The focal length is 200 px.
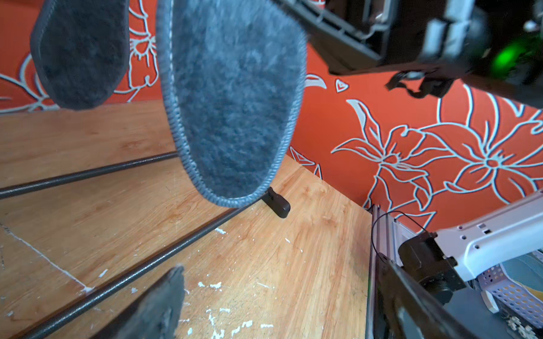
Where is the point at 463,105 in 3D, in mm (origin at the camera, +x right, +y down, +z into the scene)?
(482, -151, 489)

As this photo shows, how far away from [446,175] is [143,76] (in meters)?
0.890

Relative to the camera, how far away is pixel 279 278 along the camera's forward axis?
346 mm

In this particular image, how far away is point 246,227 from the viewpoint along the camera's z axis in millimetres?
397

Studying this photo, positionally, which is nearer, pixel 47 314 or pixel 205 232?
pixel 47 314

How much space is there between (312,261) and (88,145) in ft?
1.568

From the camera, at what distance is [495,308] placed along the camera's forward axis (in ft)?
1.620

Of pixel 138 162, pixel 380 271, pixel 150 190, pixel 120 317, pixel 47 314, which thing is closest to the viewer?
pixel 120 317

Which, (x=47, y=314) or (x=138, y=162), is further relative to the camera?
(x=138, y=162)

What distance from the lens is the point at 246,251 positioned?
0.360 metres

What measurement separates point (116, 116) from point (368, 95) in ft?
2.182

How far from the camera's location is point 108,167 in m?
0.368

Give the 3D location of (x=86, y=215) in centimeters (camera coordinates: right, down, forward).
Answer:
(-26.7, 6.2, 29.9)

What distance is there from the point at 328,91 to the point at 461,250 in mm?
482

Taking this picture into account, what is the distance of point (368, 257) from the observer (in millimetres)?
470

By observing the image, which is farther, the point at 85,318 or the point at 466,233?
the point at 466,233

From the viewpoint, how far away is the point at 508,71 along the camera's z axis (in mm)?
108

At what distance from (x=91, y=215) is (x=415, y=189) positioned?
29.93 inches

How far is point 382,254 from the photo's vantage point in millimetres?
493

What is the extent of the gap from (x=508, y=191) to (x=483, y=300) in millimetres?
270

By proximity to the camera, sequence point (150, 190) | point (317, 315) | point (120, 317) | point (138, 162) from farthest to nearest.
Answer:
point (138, 162) → point (150, 190) → point (317, 315) → point (120, 317)

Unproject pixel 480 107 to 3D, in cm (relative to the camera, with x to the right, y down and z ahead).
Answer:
(51.2, -14.2, 47.5)

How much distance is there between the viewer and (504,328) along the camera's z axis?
1.542 ft
